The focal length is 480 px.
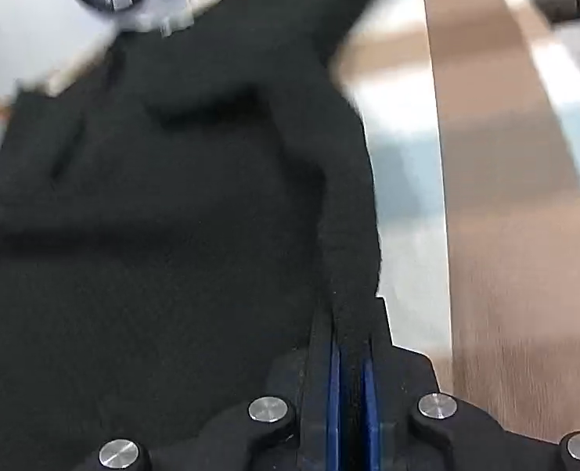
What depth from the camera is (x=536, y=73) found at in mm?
266

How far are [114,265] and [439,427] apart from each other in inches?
9.97

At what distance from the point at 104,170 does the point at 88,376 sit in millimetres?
180

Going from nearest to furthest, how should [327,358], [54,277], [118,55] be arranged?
[327,358] < [54,277] < [118,55]

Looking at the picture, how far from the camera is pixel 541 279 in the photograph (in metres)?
0.185

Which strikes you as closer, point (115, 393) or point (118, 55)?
point (115, 393)

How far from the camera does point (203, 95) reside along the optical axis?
1.128 ft

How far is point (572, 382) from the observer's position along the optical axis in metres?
0.153

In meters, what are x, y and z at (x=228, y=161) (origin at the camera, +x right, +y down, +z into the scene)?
(-0.040, -0.047, 0.308)

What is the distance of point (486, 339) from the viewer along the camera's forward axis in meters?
0.180

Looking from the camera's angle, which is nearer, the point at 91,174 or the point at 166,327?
the point at 166,327

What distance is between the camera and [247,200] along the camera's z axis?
0.274 meters

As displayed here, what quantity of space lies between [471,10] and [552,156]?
19.1 cm

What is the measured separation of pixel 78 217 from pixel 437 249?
0.248 m

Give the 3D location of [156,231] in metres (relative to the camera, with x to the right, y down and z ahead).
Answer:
(-0.081, -0.001, 0.287)

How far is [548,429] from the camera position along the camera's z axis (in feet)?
0.480

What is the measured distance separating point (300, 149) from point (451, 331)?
0.392 feet

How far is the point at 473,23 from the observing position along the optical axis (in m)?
0.333

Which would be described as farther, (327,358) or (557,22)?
(557,22)

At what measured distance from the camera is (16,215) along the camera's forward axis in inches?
14.55

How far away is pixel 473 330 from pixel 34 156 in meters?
0.442

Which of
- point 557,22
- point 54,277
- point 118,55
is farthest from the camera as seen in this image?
point 557,22

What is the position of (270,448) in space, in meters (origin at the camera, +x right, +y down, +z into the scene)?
(-0.004, 0.038, 0.079)
